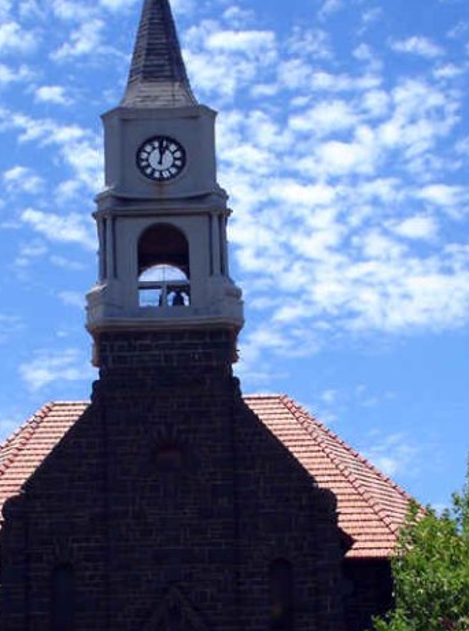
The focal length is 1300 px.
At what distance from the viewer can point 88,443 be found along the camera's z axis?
1109 inches

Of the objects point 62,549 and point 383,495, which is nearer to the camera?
point 62,549

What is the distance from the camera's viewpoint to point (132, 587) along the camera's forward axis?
2731cm

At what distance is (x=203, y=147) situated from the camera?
102 feet

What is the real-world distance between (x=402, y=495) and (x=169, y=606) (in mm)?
10047

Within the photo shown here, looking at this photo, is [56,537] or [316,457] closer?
[56,537]

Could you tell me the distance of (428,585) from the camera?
1650 centimetres

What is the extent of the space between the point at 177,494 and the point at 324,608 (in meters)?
3.99

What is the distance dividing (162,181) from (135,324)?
12.1 feet

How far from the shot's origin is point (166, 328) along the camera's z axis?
29.1 m

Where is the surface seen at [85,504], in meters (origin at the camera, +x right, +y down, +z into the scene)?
(-3.21, 4.06, 27.72)

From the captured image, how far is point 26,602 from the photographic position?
2699 centimetres

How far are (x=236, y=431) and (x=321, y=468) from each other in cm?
490

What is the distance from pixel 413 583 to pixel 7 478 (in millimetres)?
18022

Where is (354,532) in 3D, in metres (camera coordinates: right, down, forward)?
(2.81, 5.07, 30.11)

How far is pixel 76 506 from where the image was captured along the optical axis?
27.7m

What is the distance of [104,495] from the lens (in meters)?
27.8

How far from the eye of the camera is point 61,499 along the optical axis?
91.0 feet

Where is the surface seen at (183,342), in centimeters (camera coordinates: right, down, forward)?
(-115, 60, 2916)

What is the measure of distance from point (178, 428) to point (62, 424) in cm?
772
